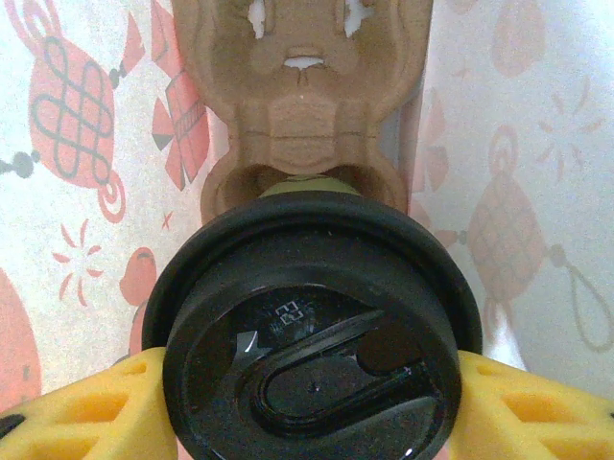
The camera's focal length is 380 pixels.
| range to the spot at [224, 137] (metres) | 0.210 |
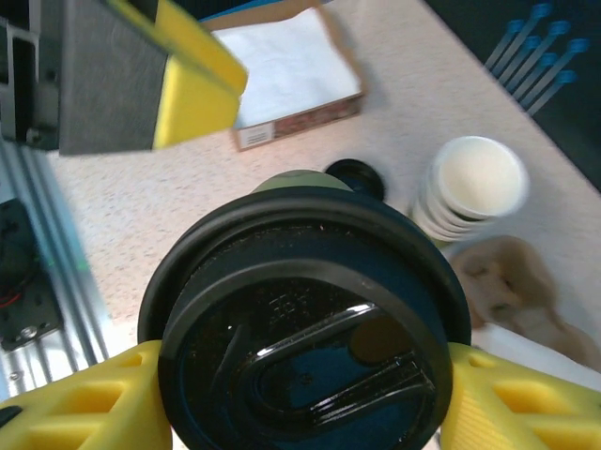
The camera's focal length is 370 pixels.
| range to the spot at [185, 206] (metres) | 0.522 |
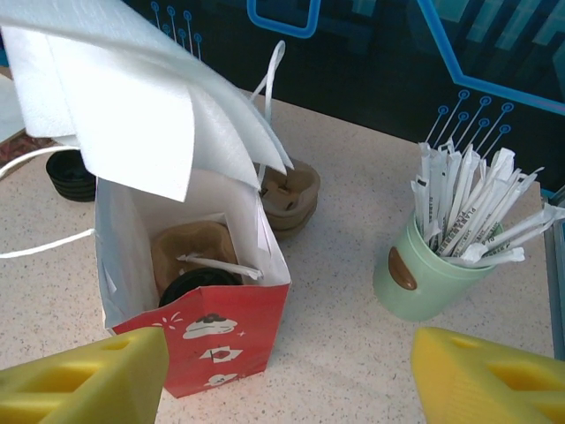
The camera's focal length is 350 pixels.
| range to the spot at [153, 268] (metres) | 0.448 |
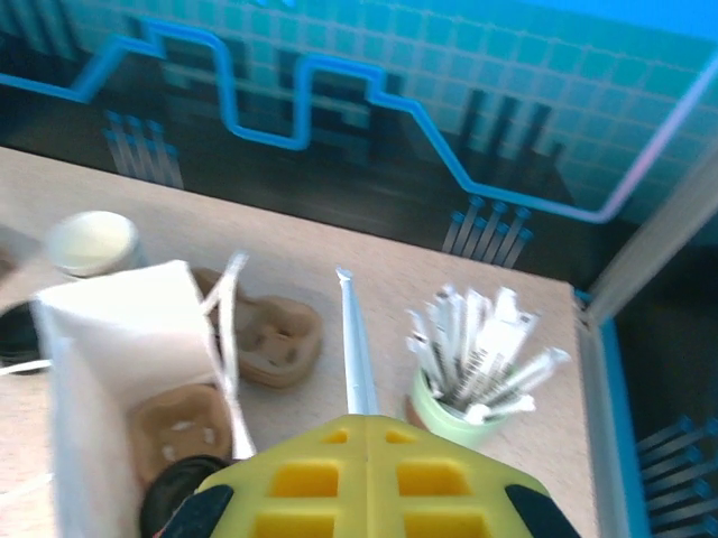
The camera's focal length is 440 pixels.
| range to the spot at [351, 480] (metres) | 0.065 |
